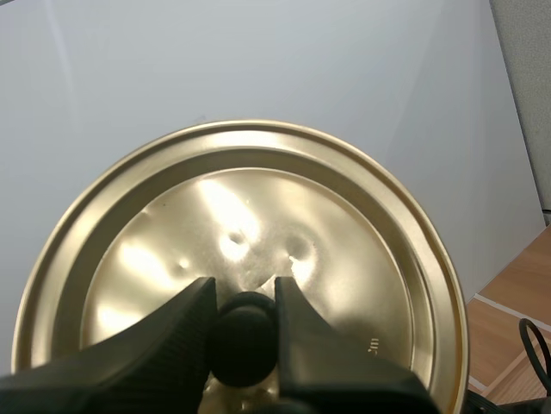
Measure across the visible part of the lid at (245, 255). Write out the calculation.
Real size ≈ 16.0 cm
Opposite edges: (50, 237), (456, 276)
Apparent size = √((456 - 50)² + (276 - 237)²) = 408 px
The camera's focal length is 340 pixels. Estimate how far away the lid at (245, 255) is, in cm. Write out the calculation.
Depth = focal length · real size / apparent size = 340 · 16.0 / 408 = 13.3 cm
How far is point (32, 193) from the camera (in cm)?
36.0
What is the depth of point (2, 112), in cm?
33.6
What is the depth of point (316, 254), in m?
0.141
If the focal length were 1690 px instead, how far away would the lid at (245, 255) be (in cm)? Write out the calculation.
Depth = focal length · real size / apparent size = 1690 · 16.0 / 408 = 66.3 cm
